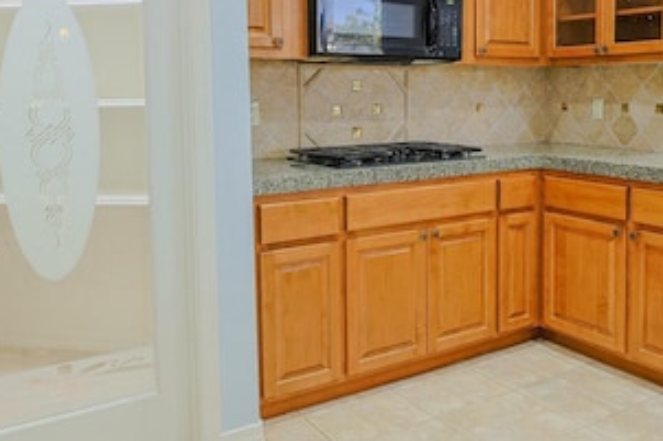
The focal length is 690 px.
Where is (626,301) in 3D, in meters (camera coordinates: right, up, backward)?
(1.22, -0.34, -2.74)

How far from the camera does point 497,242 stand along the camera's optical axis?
3.00 m

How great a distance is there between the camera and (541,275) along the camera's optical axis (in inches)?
124

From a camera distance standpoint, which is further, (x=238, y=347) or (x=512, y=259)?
(x=512, y=259)

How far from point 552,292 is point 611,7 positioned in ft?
4.47

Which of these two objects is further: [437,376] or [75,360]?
[437,376]

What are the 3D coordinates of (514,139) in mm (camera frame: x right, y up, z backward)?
(1028, 451, -3725)

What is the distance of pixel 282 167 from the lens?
277cm

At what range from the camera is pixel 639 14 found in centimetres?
286

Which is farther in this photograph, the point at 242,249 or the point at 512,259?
the point at 512,259

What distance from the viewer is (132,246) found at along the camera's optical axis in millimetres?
2394

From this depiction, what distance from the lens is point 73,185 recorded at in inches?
90.1

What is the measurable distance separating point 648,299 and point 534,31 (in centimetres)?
148

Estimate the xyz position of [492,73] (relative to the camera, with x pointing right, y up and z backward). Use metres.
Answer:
(0.87, 0.79, -3.57)

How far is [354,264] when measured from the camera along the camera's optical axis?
2.69 meters

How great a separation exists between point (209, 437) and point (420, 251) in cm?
101

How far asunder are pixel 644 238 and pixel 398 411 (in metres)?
1.17

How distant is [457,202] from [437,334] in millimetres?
560

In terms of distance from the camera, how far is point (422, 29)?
2.92 meters

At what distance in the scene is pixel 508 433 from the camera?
8.12 ft

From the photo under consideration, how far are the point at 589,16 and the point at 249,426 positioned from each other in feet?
7.64
